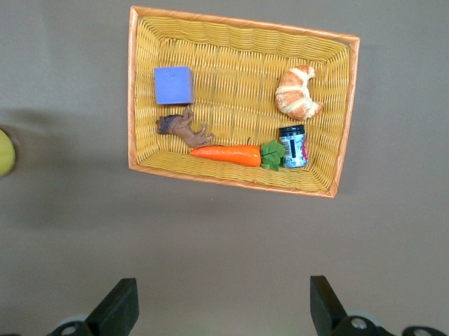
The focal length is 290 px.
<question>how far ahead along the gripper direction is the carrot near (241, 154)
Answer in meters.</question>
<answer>Approx. 0.402 m</answer>
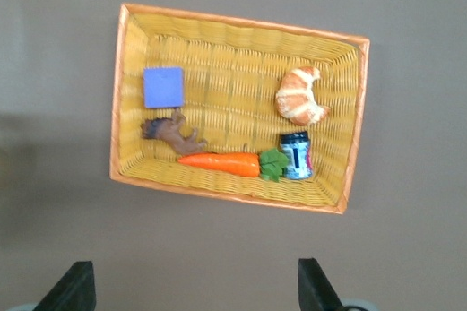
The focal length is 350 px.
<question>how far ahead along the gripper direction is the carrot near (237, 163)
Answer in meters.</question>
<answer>Approx. 0.419 m</answer>
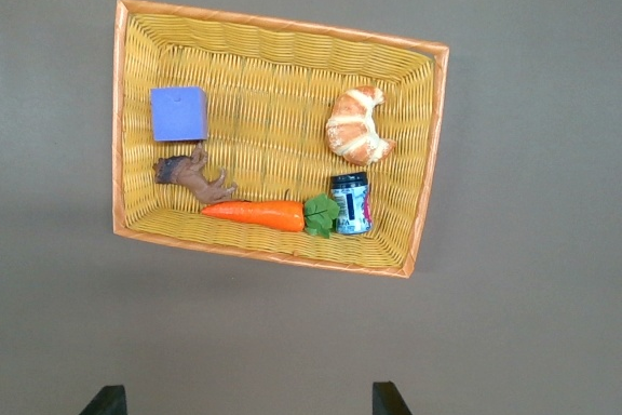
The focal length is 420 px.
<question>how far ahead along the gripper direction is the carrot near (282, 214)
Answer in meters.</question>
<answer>Approx. 0.392 m</answer>
